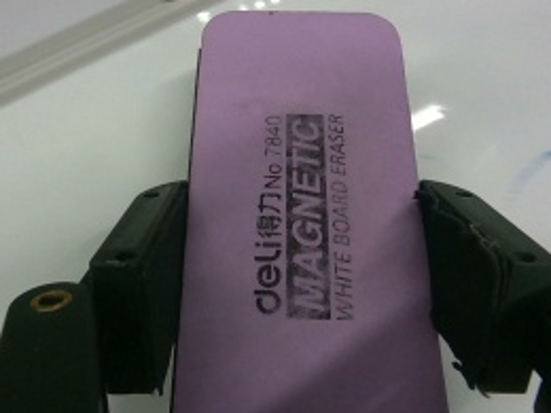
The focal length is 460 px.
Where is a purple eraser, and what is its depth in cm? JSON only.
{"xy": [310, 367], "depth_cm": 7.7}
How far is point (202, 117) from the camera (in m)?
0.10
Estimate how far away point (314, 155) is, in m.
0.09
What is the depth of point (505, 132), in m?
0.13
